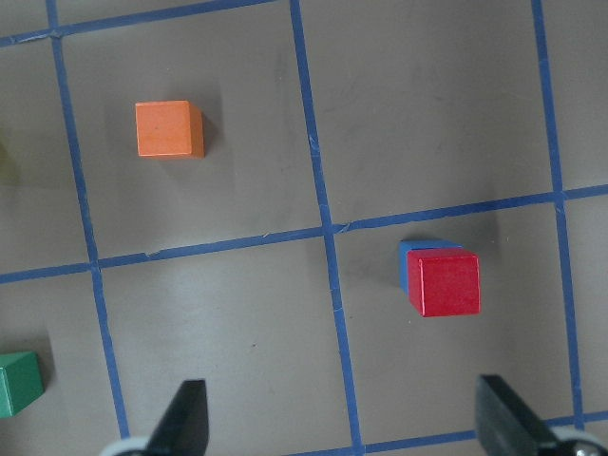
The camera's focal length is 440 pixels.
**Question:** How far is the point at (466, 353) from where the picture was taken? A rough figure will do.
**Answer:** 18 in

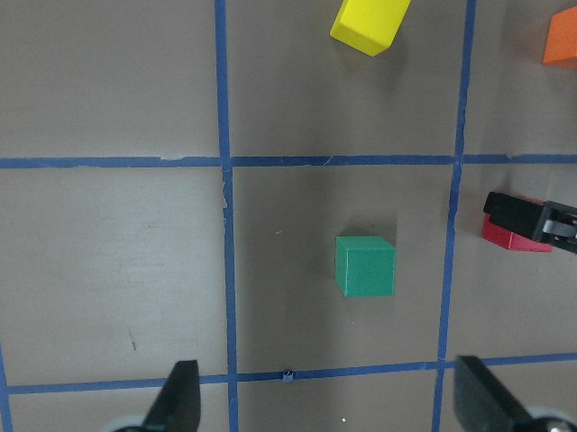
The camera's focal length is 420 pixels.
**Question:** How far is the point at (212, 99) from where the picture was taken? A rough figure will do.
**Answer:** 16 in

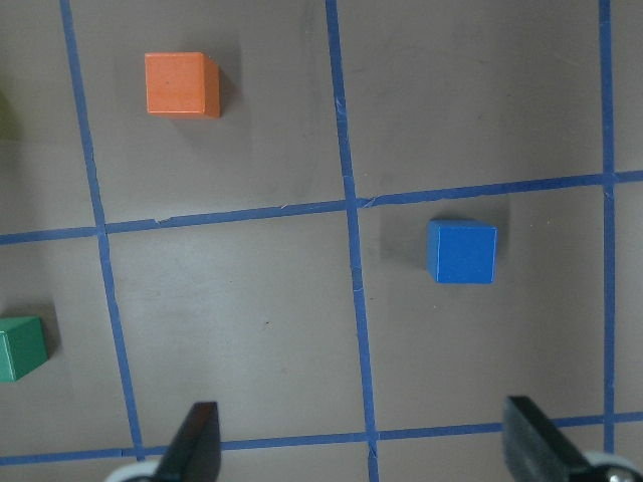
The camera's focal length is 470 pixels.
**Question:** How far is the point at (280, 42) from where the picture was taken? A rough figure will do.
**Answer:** 17 in

